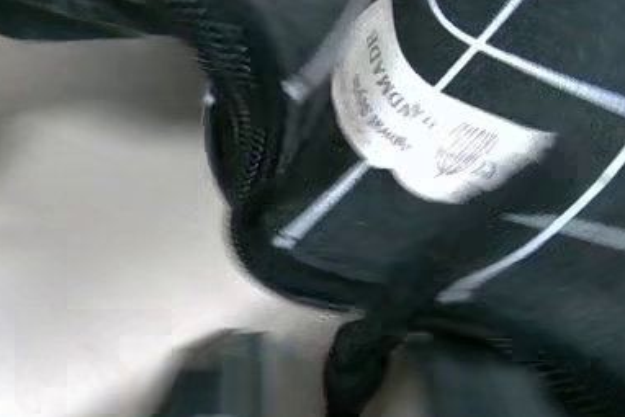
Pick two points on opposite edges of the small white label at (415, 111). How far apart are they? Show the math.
Actual size: about 3.5 cm
Edge pixels: (346, 52), (501, 185)
Apparent size = sqrt((501 - 346)^2 + (185 - 52)^2) = 204 px
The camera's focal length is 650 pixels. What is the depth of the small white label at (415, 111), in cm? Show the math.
Depth = focal length * actual size / apparent size = 650 * 3.5 / 204 = 11.2 cm
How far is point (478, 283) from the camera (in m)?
0.087
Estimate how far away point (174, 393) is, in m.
0.075
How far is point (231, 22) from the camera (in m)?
0.087
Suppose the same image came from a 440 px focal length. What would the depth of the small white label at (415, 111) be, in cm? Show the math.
Depth = focal length * actual size / apparent size = 440 * 3.5 / 204 = 7.5 cm
